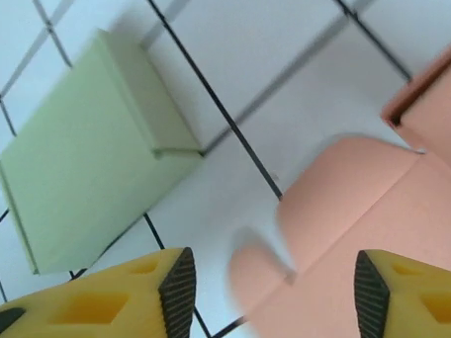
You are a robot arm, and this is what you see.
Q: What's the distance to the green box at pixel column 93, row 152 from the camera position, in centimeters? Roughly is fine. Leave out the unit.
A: 26
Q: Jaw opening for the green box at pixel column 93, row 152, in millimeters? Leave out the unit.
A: 111
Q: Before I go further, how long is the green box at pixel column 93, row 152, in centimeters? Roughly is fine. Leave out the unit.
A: 16
